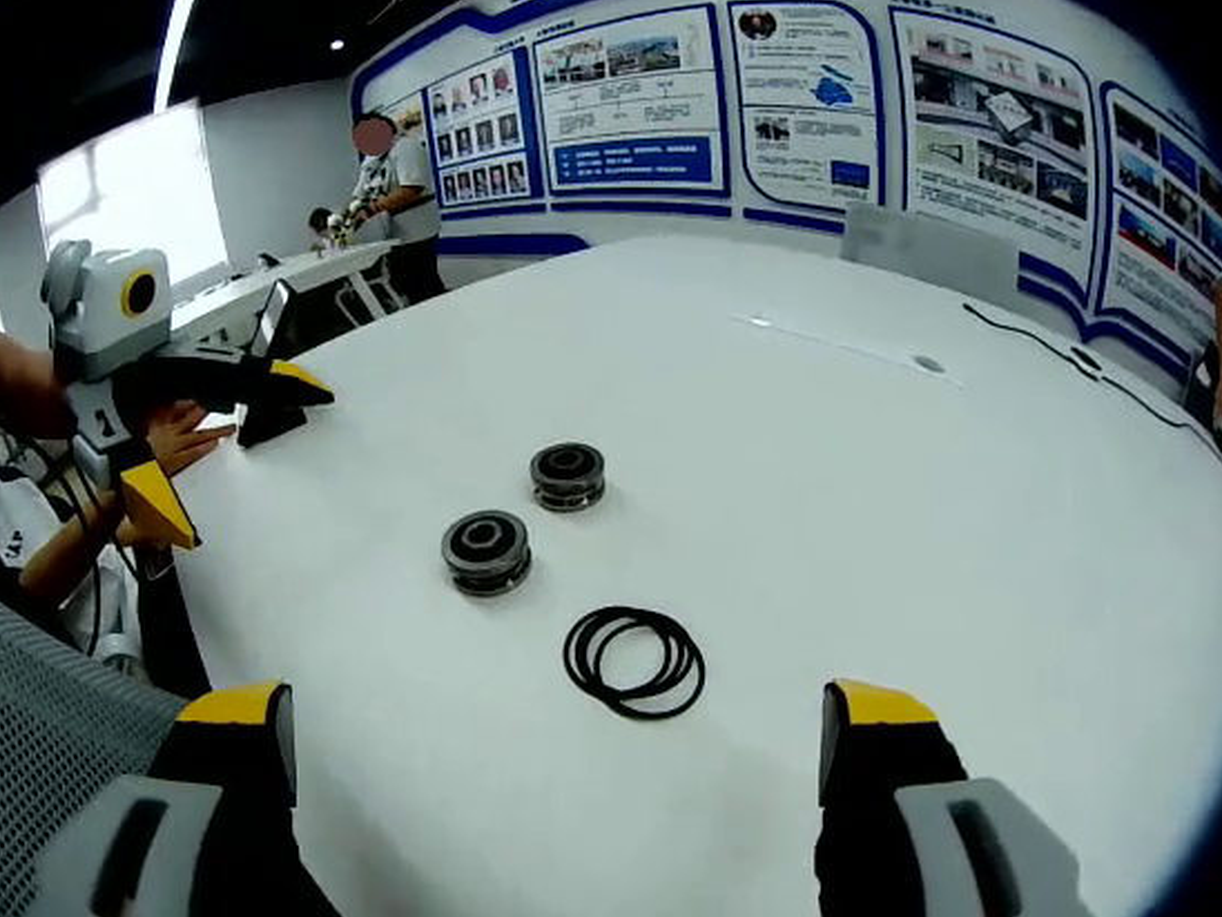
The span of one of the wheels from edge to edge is 38 millimetres.
